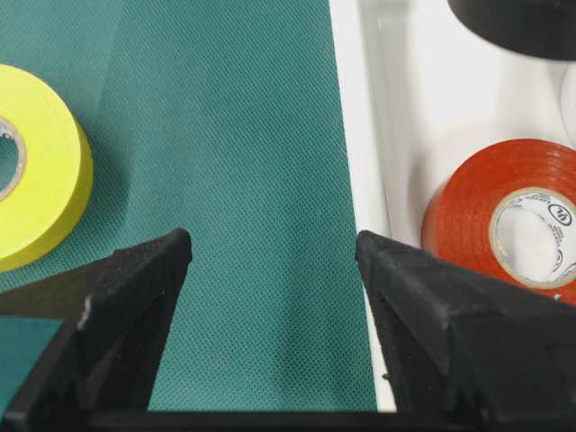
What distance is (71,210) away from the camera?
210 millimetres

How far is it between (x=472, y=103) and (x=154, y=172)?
0.132 meters

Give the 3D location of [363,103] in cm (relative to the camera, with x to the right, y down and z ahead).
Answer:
(2.6, -4.0, 19.2)

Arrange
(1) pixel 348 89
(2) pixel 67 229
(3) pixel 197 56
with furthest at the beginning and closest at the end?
(3) pixel 197 56
(2) pixel 67 229
(1) pixel 348 89

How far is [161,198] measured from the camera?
22.5 centimetres

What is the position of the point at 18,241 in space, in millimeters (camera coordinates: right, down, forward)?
(-91, 6, 200)

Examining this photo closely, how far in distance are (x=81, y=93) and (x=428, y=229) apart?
0.480 ft

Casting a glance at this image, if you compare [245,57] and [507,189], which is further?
[245,57]

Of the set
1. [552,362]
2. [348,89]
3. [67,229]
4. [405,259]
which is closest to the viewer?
[552,362]

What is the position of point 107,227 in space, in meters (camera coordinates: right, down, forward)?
(-0.067, 0.001, 0.221)

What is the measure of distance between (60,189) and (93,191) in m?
0.019

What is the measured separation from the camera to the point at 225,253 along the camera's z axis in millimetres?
221

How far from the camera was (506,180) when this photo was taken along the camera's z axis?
8.30 inches

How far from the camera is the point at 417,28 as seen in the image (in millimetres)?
249

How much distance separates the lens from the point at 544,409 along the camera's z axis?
0.258ft

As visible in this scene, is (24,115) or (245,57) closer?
(24,115)

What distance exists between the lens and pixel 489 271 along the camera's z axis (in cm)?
20.3

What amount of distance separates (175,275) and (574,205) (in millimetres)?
149

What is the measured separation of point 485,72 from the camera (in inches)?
9.68

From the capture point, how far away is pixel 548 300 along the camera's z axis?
0.097 metres

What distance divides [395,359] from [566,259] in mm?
123

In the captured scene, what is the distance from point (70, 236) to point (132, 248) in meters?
0.101

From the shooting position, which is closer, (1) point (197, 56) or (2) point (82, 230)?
(2) point (82, 230)
